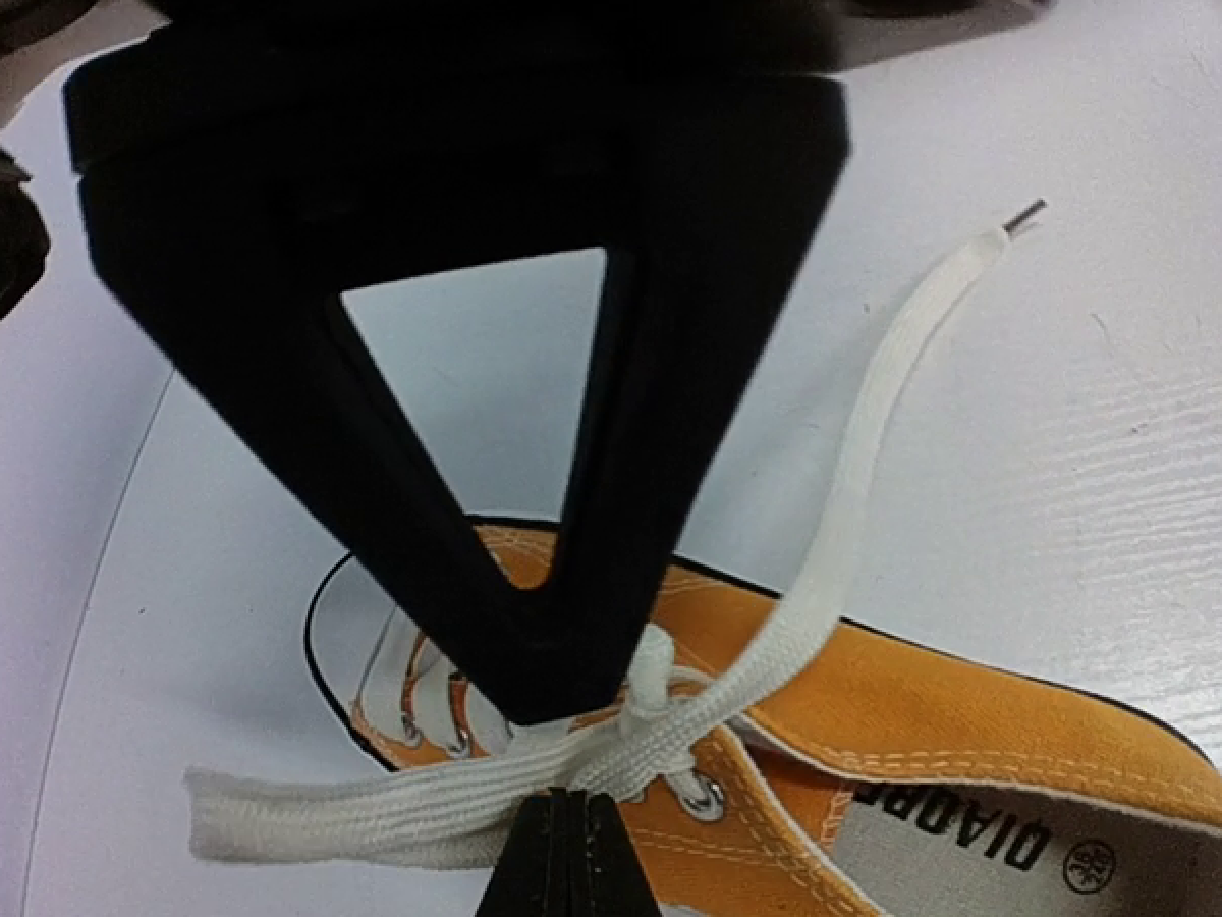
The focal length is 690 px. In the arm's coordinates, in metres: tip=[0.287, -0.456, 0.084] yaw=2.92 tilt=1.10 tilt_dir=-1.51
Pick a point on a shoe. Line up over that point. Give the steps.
Shoe: at (740, 726)
Going straight down, the gripper lands at: (641, 823)
Offset right in the image ≈ 0.020 m
Offset up in the image ≈ 0.014 m
Image right, in the arm's axes = (cos(yaw), sin(yaw)) = (cos(2.92), sin(2.92)) = (-0.976, 0.220)
Image up, in the arm's axes = (-sin(yaw), cos(yaw)) = (-0.220, -0.976)
Move = offset right × image right + offset up × image up = 0.020 × (-0.976, 0.220) + 0.014 × (-0.220, -0.976) = (-0.023, -0.009) m
Target = tip + move = (0.287, -0.456) + (-0.023, -0.009) = (0.264, -0.465) m
Distance to move = √((-0.023)² + (-0.009)²) = 0.025 m
Lined up before moving (within 0.02 m)? 0.025 ≥ 0.02, so no
